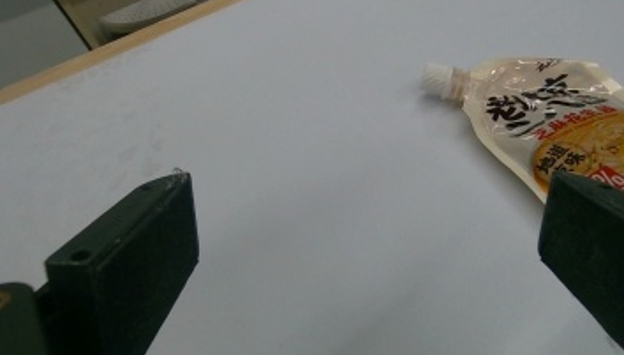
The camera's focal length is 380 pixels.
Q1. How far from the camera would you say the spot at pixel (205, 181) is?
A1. 23 cm

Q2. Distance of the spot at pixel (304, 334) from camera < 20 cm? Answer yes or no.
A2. yes

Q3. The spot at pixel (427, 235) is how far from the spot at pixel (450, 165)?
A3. 5 cm

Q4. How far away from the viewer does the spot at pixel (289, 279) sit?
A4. 18 cm

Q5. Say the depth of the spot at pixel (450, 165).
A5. 20 cm

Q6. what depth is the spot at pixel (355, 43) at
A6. 30 cm

